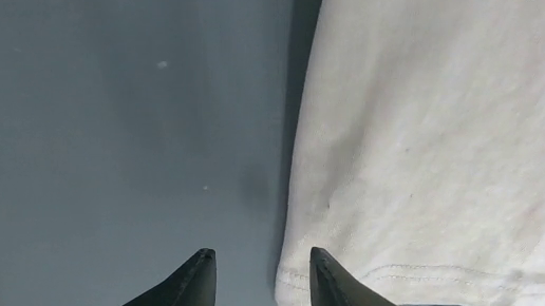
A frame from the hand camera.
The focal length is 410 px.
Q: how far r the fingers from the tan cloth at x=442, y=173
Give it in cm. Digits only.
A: 8.6
